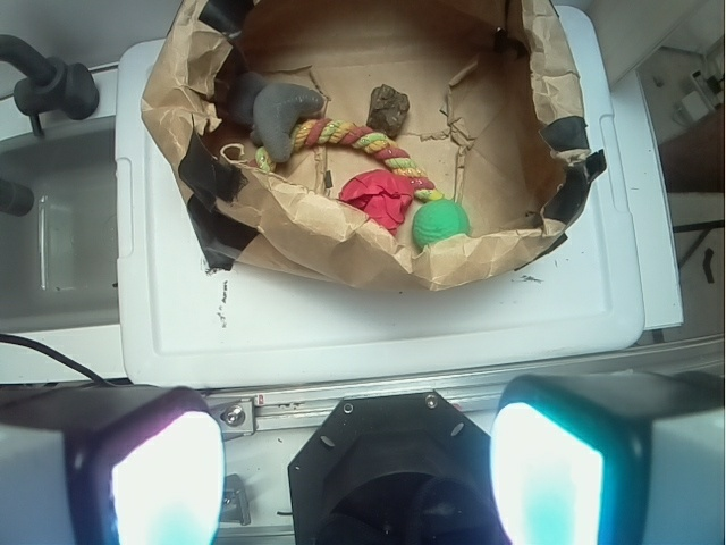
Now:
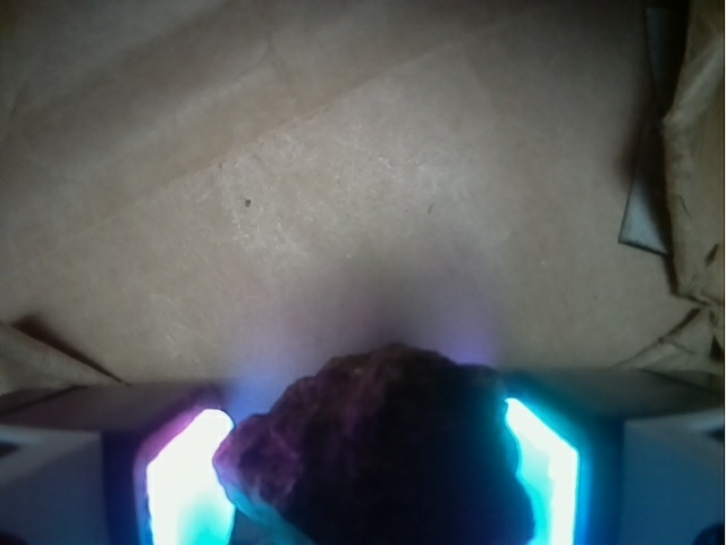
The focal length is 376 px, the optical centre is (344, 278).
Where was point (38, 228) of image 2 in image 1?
[324, 61]
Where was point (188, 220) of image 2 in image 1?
[355, 73]
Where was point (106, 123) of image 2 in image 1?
[347, 48]
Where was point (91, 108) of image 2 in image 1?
[345, 44]
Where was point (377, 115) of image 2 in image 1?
[399, 68]
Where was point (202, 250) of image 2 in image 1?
[355, 79]
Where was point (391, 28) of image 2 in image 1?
[409, 53]
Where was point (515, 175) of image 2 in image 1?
[421, 89]
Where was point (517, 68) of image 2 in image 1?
[431, 69]
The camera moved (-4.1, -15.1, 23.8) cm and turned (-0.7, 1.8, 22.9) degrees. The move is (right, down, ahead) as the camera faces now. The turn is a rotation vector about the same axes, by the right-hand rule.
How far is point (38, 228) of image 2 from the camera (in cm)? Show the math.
Match in image 1: (324, 61)
Lens distortion: too large to triangulate
Estimated depth ≈ 6.2 cm
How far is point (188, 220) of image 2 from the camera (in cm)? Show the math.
Match in image 1: (355, 73)
Lens distortion: small
Without the rotation = (355, 73) rotated by (0.7, -1.8, -22.9) degrees = (261, 81)
Parallax in y = 81 − 220 = -139 px
Pixels from centre = 81 − 278 = -197 px
Depth = (focal length × move down − pixels from centre × move ahead) / parallax = (376 × (-15.1) − (-197) × 23.8) / (-139) = (-5677.6 − (-4688.6)) / (-139) = -989 / (-139) = 7.1 cm
